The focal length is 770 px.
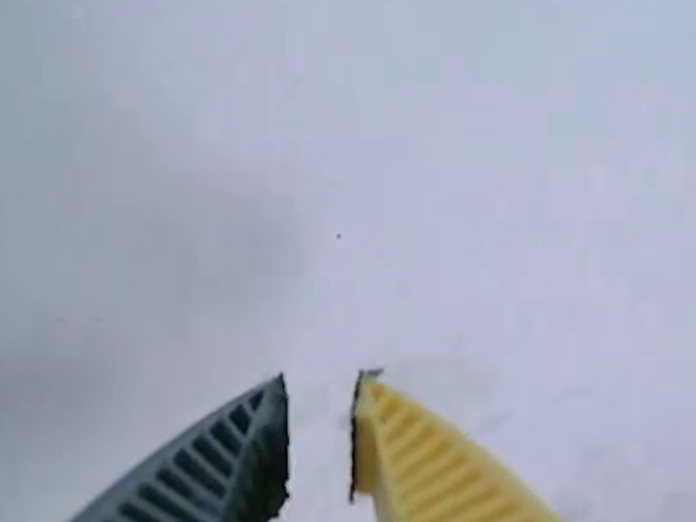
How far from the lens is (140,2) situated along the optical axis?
213mm

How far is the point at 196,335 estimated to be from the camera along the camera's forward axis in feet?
0.61

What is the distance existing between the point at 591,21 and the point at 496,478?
18.6 centimetres

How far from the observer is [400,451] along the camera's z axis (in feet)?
0.36

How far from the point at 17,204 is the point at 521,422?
0.449 ft

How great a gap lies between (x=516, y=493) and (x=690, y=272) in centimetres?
14.5

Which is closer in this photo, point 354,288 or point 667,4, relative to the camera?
point 354,288

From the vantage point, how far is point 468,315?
0.664ft

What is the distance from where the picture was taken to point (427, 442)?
0.11m

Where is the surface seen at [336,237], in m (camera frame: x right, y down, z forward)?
(-0.003, -0.006, 0.202)

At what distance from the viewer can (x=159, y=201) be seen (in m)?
0.20

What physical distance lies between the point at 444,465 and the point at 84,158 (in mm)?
131

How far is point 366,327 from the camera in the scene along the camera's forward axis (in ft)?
0.64

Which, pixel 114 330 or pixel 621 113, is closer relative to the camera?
pixel 114 330

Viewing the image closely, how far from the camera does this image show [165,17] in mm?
213

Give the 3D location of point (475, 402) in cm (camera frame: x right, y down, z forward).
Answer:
(3.2, 3.6, 19.5)

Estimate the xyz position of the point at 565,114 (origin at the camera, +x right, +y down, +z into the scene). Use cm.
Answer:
(6.5, -4.4, 23.1)

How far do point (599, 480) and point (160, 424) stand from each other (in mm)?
109

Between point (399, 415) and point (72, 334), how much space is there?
9.5 centimetres

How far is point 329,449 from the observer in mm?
184
